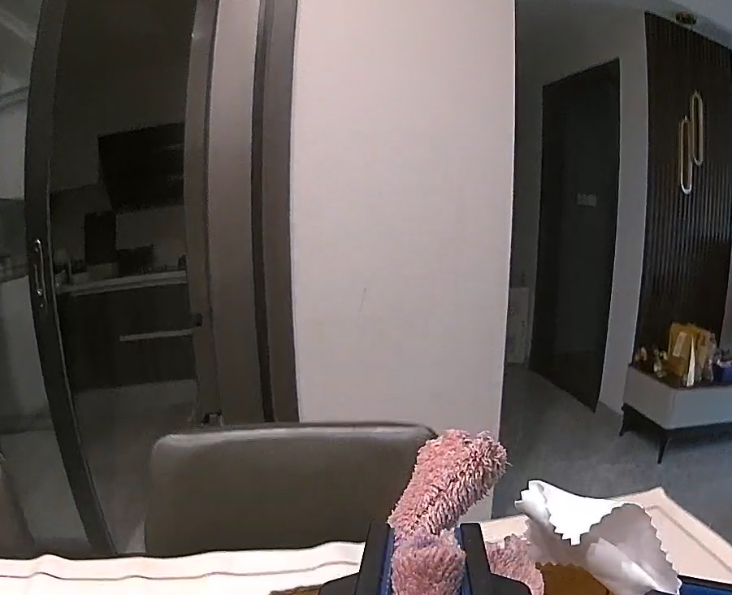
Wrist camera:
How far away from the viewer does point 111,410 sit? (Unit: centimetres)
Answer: It's about 277.1 cm away.
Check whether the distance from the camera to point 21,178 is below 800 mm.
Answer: No.
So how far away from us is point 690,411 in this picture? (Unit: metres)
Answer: Close to 1.922 m.
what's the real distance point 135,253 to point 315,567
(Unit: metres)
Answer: Roughly 3.285 m in a straight line.
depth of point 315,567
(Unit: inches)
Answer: 17.9 in or so.
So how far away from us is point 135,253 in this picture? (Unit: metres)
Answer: 3.270 m from the camera.
